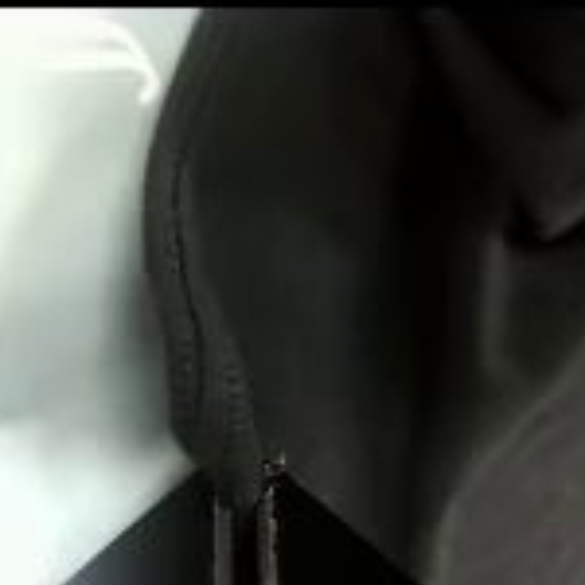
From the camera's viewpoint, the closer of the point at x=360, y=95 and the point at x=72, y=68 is the point at x=72, y=68.
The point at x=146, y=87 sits 5.8 inches from the camera.
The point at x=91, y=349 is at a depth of 6.3 inches.
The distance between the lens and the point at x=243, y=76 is 6.5 inches.
